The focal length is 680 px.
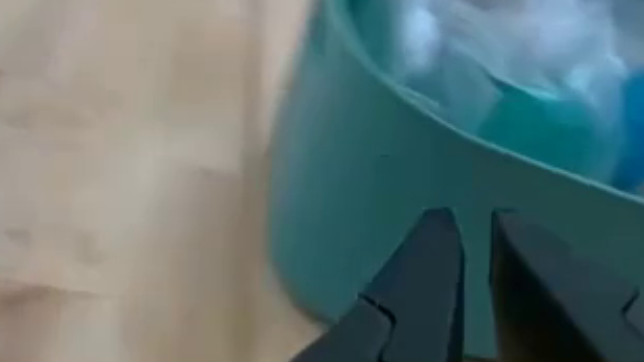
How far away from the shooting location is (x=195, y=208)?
1.026 feet

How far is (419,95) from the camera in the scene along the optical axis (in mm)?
207

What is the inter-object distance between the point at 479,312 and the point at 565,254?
195mm

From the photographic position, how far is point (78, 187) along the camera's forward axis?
296 millimetres

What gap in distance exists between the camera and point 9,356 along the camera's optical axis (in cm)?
23.4

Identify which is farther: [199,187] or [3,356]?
[199,187]

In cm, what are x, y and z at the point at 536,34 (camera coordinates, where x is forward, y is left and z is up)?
(22.6, -7.5, 5.1)

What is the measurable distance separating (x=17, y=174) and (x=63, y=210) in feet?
0.08

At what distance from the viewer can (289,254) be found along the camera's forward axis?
0.917ft

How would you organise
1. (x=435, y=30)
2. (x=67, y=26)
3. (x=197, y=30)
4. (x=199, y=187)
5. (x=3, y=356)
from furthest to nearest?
(x=197, y=30), (x=67, y=26), (x=199, y=187), (x=3, y=356), (x=435, y=30)

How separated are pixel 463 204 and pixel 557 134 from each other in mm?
38

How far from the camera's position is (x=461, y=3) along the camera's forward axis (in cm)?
22.0

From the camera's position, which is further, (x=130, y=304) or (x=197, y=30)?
(x=197, y=30)

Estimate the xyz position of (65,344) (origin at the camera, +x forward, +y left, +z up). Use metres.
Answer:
(0.244, 0.085, -0.054)

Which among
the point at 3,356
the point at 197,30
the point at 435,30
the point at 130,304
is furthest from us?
the point at 197,30

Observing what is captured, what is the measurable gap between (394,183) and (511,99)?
0.05 meters

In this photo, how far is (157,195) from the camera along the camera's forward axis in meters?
0.31

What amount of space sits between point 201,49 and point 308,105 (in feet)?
0.56

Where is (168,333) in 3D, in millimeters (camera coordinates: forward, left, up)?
(262, 55, -55)

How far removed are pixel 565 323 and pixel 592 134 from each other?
17.0 cm

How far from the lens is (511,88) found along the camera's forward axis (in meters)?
0.20

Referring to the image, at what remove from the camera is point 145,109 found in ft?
1.14

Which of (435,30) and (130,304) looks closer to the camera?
(435,30)
